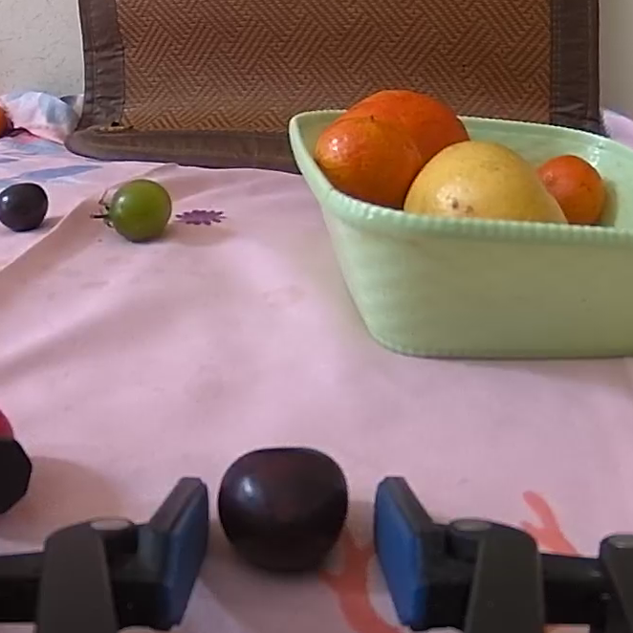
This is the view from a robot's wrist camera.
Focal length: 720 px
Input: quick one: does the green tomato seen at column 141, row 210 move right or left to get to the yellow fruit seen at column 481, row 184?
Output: right
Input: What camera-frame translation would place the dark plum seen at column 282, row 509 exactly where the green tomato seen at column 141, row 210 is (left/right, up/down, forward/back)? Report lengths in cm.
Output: left by 6.4 / up by 9.0 / forward by 16.4
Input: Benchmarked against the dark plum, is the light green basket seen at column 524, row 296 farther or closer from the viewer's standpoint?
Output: farther
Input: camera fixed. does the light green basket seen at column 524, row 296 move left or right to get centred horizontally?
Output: left
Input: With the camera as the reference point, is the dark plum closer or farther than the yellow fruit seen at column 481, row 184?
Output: closer
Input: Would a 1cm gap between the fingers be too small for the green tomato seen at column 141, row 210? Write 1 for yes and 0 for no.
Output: 1
